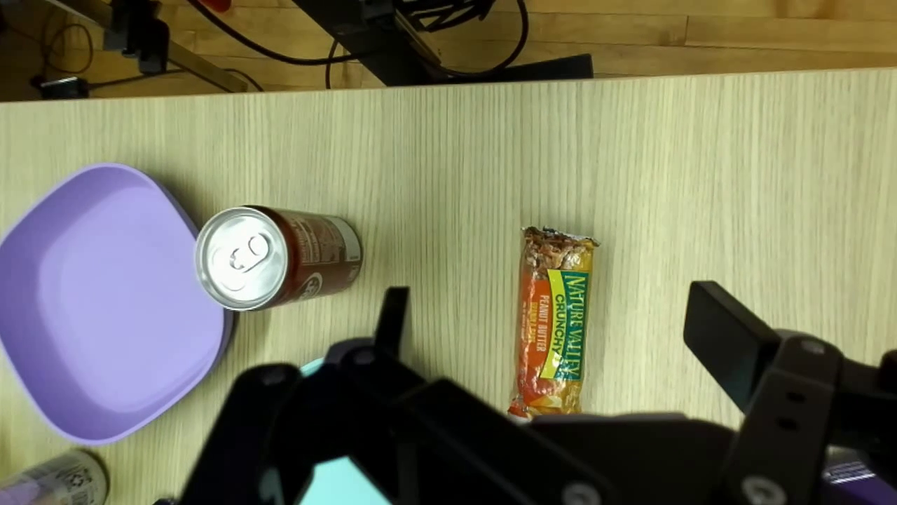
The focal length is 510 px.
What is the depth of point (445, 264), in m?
0.351
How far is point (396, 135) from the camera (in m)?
0.357
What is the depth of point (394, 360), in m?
0.112
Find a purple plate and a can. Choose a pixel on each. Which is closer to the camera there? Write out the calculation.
Purple plate: at (116, 327), depth ≈ 40.0 cm
Can: at (278, 257), depth ≈ 26.4 cm
Compare the depths: 26.4 < 40.0
Closer to the camera: can
